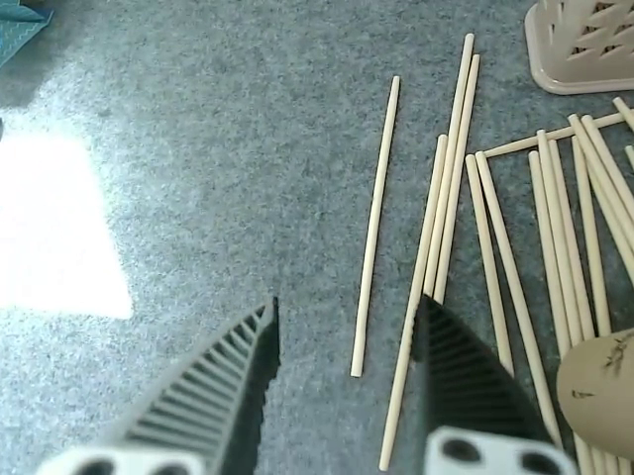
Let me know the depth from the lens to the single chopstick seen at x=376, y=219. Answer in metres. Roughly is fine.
Roughly 0.27 metres from the viewpoint.
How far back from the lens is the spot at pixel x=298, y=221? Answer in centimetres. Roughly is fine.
Estimated at 28 centimetres.
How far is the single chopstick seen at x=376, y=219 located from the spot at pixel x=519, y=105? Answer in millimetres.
Approximately 115 millimetres.
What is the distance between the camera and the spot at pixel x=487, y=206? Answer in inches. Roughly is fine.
10 inches, roughly.
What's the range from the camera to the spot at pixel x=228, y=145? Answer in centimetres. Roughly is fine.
31 centimetres.
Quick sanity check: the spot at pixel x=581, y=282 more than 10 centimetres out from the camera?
Yes
